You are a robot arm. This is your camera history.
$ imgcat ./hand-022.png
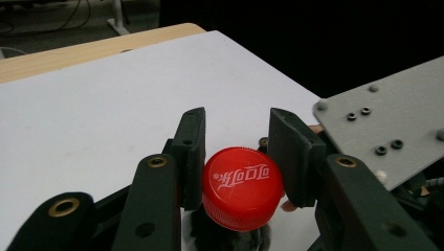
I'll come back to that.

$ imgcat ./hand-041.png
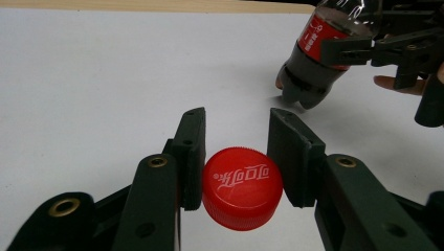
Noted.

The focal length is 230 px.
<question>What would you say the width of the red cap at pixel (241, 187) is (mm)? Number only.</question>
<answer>30</answer>
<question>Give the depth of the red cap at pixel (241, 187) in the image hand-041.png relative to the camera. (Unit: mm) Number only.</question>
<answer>84</answer>
